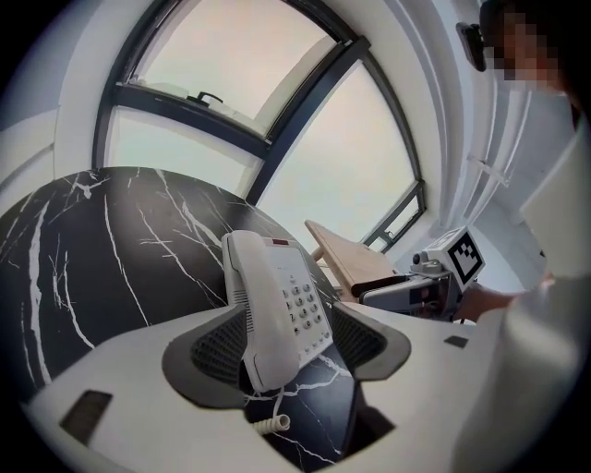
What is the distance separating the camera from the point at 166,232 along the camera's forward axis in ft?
0.656

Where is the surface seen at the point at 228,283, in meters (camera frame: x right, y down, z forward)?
(-0.079, 0.057, 0.157)

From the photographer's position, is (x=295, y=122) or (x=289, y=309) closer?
(x=289, y=309)

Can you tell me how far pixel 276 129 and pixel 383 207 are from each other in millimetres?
1427

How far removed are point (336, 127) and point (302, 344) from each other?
3.394 ft

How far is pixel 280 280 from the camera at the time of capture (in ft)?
0.697

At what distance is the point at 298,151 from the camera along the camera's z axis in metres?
0.767

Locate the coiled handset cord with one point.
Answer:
(268, 425)

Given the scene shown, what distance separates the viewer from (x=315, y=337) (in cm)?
19.0

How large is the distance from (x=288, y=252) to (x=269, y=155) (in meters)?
0.588

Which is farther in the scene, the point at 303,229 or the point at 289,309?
the point at 303,229

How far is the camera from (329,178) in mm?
962

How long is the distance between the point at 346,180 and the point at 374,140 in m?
0.386

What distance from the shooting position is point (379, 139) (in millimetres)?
853

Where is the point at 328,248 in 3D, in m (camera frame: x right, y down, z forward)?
(0.134, 0.044, 0.523)

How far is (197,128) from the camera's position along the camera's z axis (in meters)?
0.461

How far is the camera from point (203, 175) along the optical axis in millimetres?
646

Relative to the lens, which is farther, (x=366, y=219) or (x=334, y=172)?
(x=366, y=219)

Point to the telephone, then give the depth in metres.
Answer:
[277, 305], 0.146 metres
